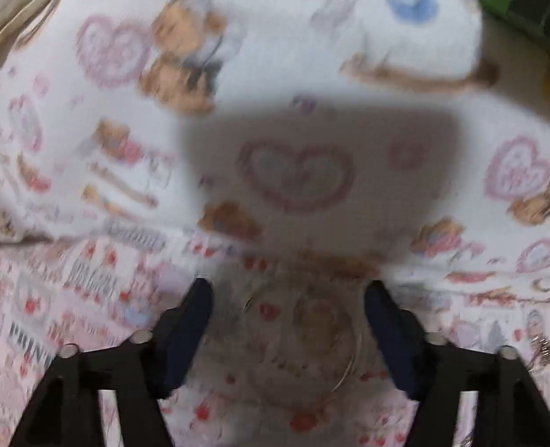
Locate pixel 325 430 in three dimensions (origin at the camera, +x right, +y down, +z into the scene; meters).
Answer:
(0.022, 0.095, 0.097)

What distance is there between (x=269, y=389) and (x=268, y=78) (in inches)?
4.85

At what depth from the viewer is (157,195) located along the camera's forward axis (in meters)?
0.11

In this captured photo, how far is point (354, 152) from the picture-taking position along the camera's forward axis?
7.3 cm

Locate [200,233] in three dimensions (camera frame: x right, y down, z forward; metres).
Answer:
(-0.038, 0.005, 0.134)

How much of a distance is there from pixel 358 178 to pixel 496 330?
154 mm

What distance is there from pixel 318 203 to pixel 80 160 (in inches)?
4.31

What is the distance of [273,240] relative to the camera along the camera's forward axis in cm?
11.8

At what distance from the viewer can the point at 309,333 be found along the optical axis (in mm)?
128

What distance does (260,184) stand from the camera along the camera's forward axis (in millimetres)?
92

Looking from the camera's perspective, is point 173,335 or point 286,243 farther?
point 286,243

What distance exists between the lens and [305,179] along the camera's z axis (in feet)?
0.28

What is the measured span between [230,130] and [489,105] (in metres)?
0.07

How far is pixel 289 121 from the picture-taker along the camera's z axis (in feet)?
0.23

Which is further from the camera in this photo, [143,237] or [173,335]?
[143,237]

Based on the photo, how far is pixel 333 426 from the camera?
0.323 ft

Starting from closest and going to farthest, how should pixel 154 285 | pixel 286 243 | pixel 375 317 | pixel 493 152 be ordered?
1. pixel 493 152
2. pixel 375 317
3. pixel 286 243
4. pixel 154 285

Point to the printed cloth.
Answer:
[29, 308]
